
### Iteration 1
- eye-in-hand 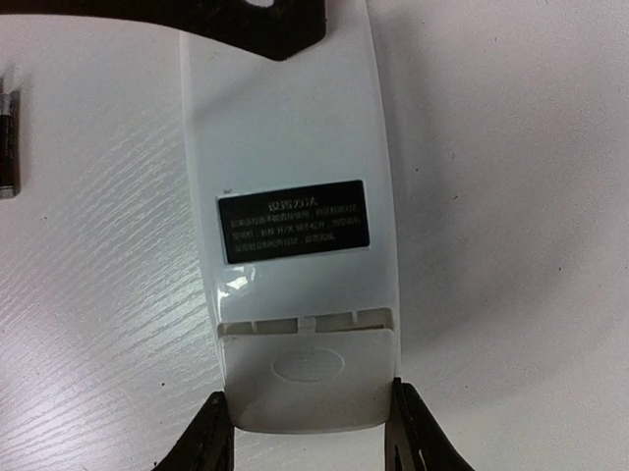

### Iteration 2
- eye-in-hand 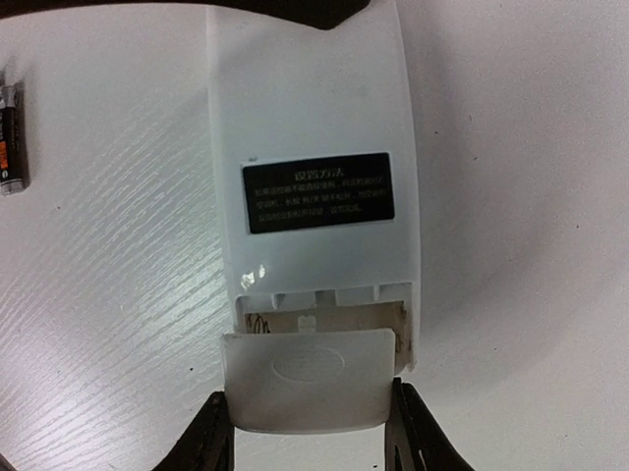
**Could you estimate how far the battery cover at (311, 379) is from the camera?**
approximately 87 mm

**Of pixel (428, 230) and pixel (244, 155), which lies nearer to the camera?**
pixel (244, 155)

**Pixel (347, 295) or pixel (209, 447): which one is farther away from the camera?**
pixel (347, 295)

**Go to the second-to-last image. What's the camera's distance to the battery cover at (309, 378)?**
approximately 87 mm

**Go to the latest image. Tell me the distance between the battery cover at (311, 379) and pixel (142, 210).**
approximately 74 mm

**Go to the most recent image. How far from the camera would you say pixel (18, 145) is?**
approximately 95 mm

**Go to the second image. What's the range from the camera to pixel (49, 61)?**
approximately 90 mm

